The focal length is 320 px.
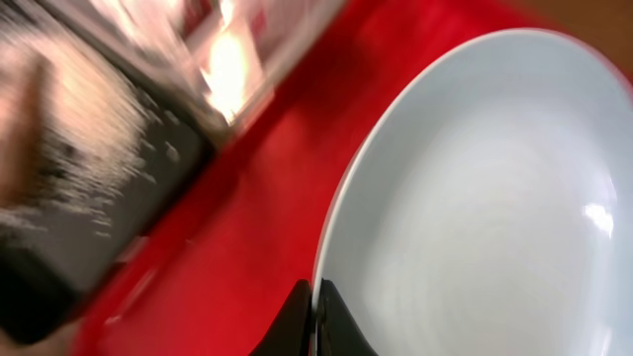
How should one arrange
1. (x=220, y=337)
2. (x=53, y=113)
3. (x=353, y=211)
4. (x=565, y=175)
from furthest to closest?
1. (x=53, y=113)
2. (x=220, y=337)
3. (x=565, y=175)
4. (x=353, y=211)

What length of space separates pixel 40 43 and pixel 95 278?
7.93 inches

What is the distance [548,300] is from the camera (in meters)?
0.138

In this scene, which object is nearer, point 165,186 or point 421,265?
point 421,265

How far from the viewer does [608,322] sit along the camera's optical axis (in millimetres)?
144

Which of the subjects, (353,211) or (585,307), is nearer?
(353,211)

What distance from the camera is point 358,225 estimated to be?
11.9 cm

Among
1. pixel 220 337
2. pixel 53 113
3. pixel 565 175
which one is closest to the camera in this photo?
pixel 565 175

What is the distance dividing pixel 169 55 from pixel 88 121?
0.094 m

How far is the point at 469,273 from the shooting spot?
13.0 centimetres

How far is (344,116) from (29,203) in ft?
0.822

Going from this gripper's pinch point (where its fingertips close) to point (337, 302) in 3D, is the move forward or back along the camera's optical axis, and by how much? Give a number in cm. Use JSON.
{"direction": "back", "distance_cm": 1.9}

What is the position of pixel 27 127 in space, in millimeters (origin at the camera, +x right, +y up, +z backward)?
(-218, 38, -242)

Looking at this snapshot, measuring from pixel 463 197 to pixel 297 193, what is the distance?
0.133m

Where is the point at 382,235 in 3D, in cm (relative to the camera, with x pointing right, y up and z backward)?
(2.6, -2.3, -12.4)

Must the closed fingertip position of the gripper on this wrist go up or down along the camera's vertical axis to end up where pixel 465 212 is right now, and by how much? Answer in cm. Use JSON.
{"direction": "up", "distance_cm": 2.1}

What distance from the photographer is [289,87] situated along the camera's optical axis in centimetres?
25.3

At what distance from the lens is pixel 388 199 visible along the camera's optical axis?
0.409ft

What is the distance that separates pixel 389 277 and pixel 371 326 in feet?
0.062

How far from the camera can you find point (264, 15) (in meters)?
0.171

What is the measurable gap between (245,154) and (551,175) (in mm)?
188

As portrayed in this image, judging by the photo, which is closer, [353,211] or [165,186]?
[353,211]

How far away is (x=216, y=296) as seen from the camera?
23.3 centimetres

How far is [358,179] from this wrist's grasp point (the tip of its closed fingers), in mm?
44

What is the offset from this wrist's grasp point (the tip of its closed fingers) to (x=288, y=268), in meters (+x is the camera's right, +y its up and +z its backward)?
(-0.018, -0.032, -0.139)

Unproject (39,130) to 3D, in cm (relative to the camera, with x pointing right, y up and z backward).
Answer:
(-21.4, 3.7, -24.8)

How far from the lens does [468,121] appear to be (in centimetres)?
13.0
